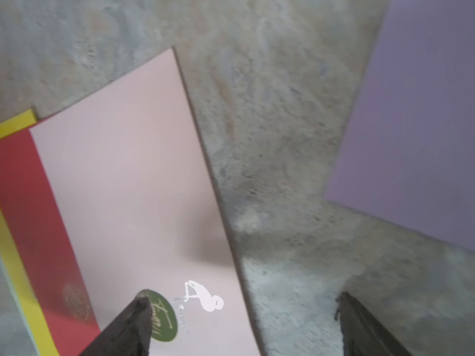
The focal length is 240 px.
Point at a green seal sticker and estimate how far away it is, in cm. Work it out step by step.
Location: (164, 320)
Endpoints: (151, 290), (169, 341)
Span in pixels = √((169 - 151)² + (341 - 290)²) = 54 px
True span ≈ 3.2 cm
Depth = focal length × true span / span in pixels = 240 × 3.2 / 54 = 14.2 cm
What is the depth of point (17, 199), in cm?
18.1
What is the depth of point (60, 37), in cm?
12.5
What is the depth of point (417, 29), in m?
0.069
